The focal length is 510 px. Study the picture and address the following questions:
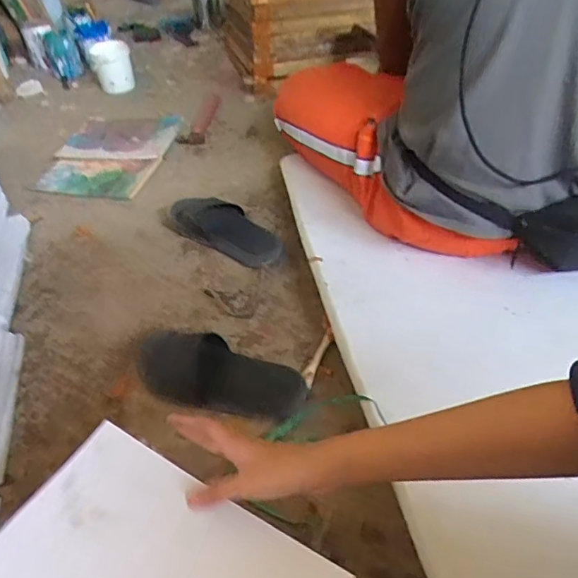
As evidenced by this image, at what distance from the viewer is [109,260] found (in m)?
1.033

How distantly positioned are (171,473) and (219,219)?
0.642 m

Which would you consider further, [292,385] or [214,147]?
[214,147]

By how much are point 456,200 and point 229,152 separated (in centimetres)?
73.4

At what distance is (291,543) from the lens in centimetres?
40.5

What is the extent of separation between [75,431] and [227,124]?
92.7 cm

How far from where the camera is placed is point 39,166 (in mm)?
1280

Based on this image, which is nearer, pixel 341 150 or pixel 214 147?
pixel 341 150

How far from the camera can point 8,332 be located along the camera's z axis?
0.848m

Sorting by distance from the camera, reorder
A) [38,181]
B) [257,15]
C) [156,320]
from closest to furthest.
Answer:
1. [156,320]
2. [38,181]
3. [257,15]

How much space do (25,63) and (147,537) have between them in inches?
75.43

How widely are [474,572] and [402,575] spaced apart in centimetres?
8.7

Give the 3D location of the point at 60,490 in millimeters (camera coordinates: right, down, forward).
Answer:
(-203, 179, 450)

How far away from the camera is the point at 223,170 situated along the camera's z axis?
49.64 inches

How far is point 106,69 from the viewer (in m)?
1.537

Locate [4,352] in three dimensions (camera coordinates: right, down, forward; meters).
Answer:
(-0.460, 0.103, 0.818)

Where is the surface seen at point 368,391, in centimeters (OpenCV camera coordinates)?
(11.2, 14.5, 72.3)

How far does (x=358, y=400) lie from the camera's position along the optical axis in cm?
69.3

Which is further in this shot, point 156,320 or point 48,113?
point 48,113

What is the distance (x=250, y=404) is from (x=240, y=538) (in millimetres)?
331

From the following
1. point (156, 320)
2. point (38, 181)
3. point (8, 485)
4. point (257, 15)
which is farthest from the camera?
point (257, 15)

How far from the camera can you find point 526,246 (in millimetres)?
791

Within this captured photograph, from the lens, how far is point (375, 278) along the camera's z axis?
82.7 centimetres
